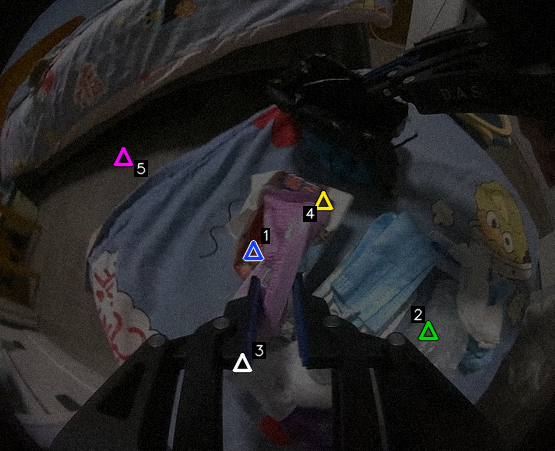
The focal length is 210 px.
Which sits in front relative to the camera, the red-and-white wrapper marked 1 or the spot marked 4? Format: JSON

{"result": "spot marked 4"}

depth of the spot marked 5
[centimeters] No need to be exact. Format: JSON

{"result_cm": 59}

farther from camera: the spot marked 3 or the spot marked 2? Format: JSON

{"result": "spot marked 2"}

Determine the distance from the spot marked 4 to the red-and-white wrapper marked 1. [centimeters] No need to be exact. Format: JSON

{"result_cm": 6}

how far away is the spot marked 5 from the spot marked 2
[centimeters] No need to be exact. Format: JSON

{"result_cm": 89}

